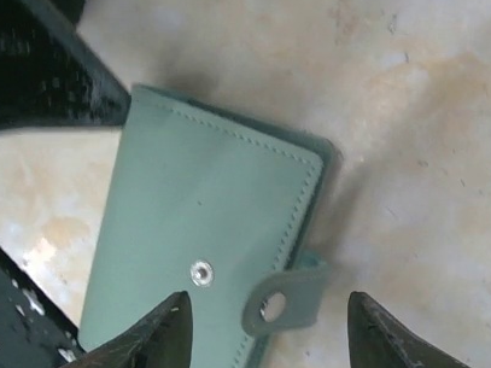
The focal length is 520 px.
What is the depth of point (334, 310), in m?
0.195
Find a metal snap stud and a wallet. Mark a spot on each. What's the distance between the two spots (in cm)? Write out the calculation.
Metal snap stud: pixel (199, 268), depth ≈ 18.6 cm
Wallet: pixel (217, 171), depth ≈ 17.9 cm
Difference across the image ≈ 3.4 cm
Depth difference = 18.6 - 17.9 = 0.7 cm
Distance = sqrt(difference across the image^2 + depth difference^2) = sqrt(3.4^2 + 0.7^2) = 3.5 cm
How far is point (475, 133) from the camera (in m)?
0.170
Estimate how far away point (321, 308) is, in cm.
19.6
